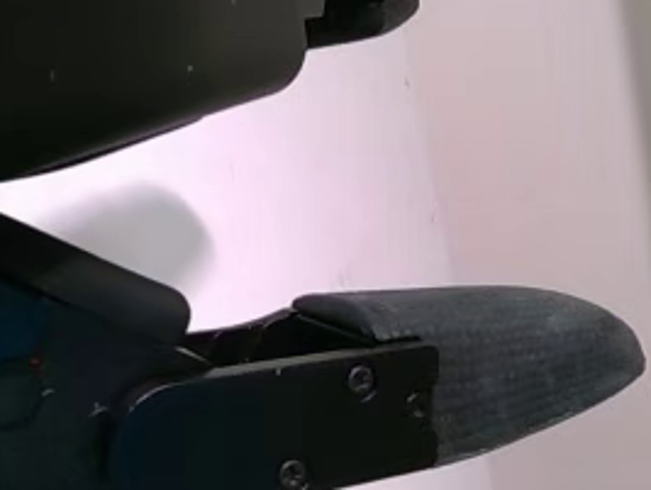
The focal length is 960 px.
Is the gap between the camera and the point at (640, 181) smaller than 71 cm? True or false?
true

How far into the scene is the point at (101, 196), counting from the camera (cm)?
26.9

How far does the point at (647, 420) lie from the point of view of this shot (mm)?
519

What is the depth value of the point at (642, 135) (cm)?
47.9

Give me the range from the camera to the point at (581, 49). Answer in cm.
47.9

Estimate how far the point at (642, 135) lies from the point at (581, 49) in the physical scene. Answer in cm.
5.0

